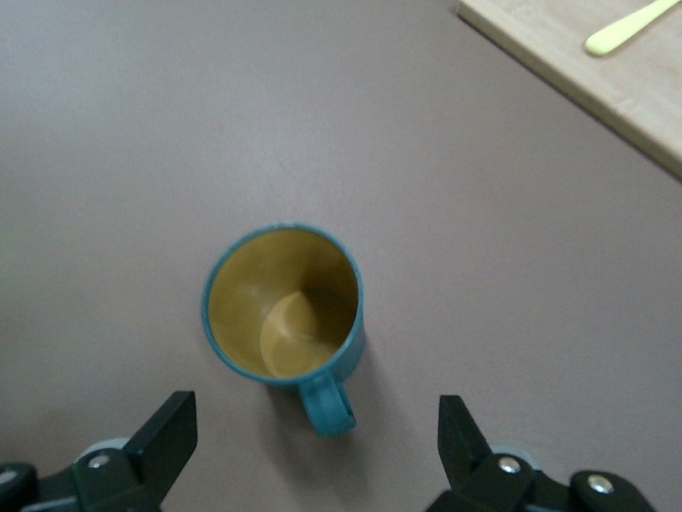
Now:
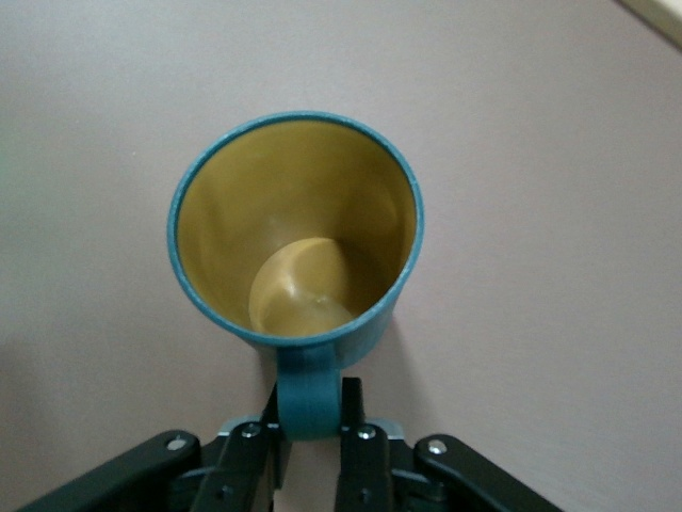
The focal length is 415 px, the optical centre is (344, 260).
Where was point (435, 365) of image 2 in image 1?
[413, 363]
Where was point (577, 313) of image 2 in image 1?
[510, 307]
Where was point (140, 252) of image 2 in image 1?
[161, 310]
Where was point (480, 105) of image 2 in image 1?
[417, 152]
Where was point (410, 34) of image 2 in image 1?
[354, 97]
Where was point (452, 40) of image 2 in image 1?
[388, 99]
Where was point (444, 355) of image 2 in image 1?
[419, 355]
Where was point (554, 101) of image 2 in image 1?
[473, 143]
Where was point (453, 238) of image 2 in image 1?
[412, 263]
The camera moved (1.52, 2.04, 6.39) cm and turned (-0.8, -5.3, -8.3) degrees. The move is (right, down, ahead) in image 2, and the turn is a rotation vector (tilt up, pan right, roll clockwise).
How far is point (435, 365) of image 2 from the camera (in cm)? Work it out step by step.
Same point in image 1: (413, 363)
Lens distortion: small
With the camera's turn undone = (413, 363) rotated by (0.8, 5.3, 8.3) degrees = (437, 371)
Disparity in y = 371 - 365 = 6 px, too small to triangulate
Estimated depth ≈ 21.2 cm
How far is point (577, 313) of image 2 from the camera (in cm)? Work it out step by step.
Same point in image 1: (510, 307)
Lens distortion: small
With the camera's turn undone = (510, 307) rotated by (0.8, 5.3, 8.3) degrees = (547, 330)
Disparity in x = 547 - 577 = -30 px
Pixels from centre = 547 - 344 = 203 px
Depth = (focal length · move right - pixels from centre · move ahead) / disparity = (415 · 1.52 - 203 · 6.39) / (-30) = (630.8 - 1297.17) / (-30) = -666.37 / (-30) = 22.2 cm
